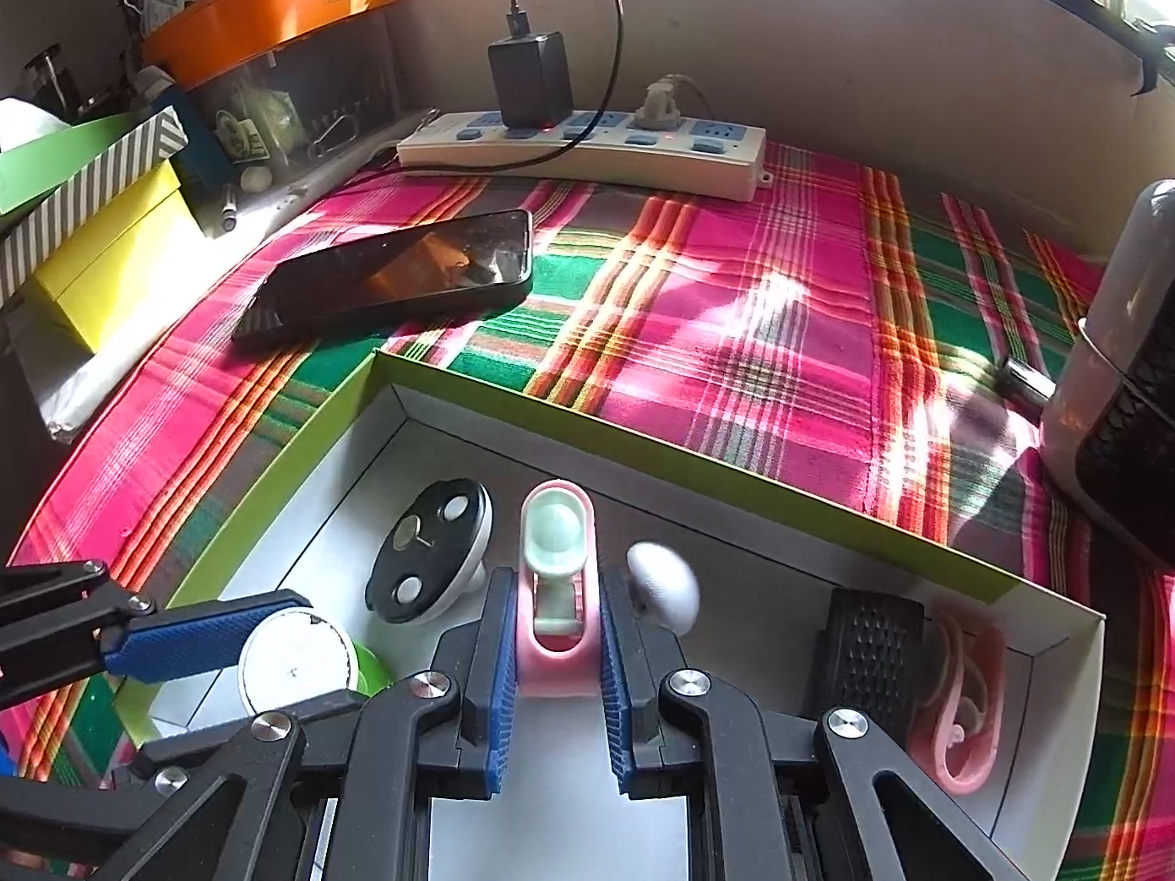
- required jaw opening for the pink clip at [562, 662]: 17 millimetres.
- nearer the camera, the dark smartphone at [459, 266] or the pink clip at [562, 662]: The pink clip.
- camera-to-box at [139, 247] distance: 297 millimetres.
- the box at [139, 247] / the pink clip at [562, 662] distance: 441 millimetres.
